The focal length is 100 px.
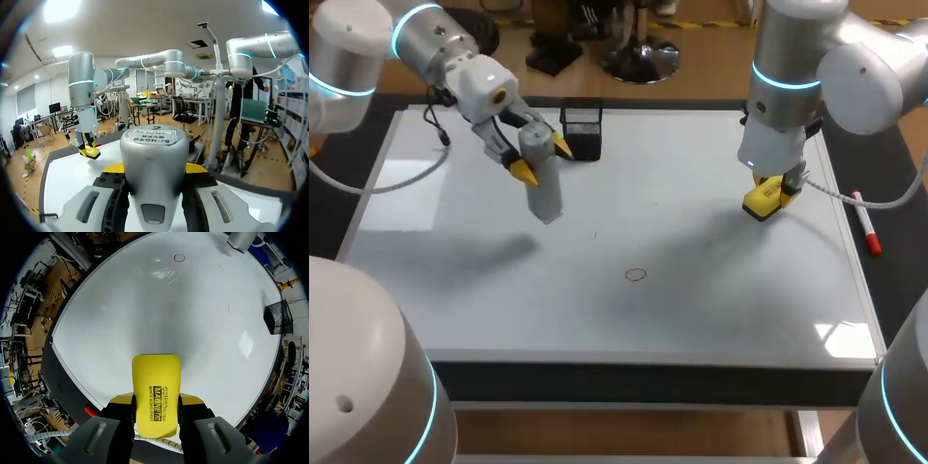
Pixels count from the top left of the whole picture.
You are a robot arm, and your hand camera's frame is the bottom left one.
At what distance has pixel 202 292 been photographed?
16.1 cm

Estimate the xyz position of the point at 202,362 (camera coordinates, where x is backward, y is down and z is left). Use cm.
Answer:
(-16.6, 2.3, -7.9)

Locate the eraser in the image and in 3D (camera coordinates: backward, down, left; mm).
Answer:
(156, 396), at (-95, 46, 0)

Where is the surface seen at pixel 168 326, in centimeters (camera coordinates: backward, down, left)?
(-16.5, -3.9, -1.9)

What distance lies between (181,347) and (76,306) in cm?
25.2

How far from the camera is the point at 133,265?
0.161m

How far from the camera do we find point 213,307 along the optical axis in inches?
6.37

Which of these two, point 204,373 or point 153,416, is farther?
point 204,373

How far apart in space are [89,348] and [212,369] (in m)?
0.238

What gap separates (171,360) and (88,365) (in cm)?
16.8

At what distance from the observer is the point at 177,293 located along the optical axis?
0.162 meters

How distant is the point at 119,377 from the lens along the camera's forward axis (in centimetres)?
16.9

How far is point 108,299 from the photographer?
16.5cm

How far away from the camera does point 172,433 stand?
9.2 centimetres

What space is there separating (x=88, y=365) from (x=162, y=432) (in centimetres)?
17.8

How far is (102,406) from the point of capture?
0.172 m

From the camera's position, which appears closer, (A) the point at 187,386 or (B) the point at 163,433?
(B) the point at 163,433
